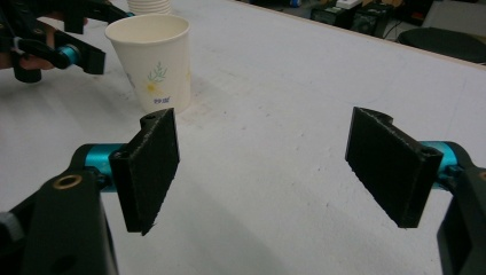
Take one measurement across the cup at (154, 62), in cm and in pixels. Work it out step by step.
Actual size ≈ 6.0 cm
Edges: (120, 63), (189, 61)
Size in pixels = sqrt((189 - 120)^2 + (63 - 61)^2) = 69 px
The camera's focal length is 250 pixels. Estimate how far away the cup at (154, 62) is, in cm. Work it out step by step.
Depth = focal length * actual size / size in pixels = 250 * 6.0 / 69 = 21.7 cm
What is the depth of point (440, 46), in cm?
92.3
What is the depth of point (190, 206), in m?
0.179
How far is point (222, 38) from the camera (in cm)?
40.6
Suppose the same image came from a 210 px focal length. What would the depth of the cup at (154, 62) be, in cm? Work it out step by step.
Depth = focal length * actual size / size in pixels = 210 * 6.0 / 69 = 18.3 cm
